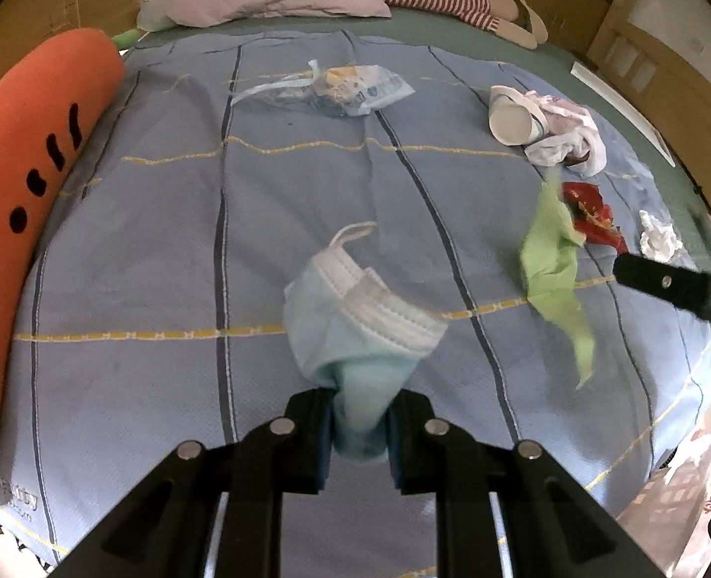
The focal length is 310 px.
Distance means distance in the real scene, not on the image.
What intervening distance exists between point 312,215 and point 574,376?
0.22 m

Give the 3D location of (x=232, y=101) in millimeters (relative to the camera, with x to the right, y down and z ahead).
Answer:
(-120, -184, 241)

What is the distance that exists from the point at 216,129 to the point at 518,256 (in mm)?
277

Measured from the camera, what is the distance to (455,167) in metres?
0.24

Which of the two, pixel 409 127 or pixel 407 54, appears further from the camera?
pixel 407 54

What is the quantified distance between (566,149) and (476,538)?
36.9 centimetres

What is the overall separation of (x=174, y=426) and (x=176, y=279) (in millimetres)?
88

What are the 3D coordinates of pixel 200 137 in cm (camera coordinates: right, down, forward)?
(-13.7, -13.4, 22.1)

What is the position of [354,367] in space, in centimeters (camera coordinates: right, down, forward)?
(0.0, 2.3, 8.6)

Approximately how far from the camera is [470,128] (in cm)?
28.1

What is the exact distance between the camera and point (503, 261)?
0.20 m

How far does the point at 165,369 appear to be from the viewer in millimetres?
142

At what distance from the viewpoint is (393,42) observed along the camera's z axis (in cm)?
38.3

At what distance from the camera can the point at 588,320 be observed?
7.65 inches

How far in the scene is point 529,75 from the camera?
1.354ft

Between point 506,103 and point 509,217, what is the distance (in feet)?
0.48

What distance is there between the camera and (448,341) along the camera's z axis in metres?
0.17

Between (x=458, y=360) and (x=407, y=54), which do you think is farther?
(x=407, y=54)

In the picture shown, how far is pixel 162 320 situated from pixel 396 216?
167 millimetres

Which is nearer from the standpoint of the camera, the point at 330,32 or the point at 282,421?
the point at 282,421

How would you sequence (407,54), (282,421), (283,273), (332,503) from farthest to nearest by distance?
(407,54), (283,273), (332,503), (282,421)

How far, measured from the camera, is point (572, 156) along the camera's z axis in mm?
264

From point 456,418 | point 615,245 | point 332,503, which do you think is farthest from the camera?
point 615,245
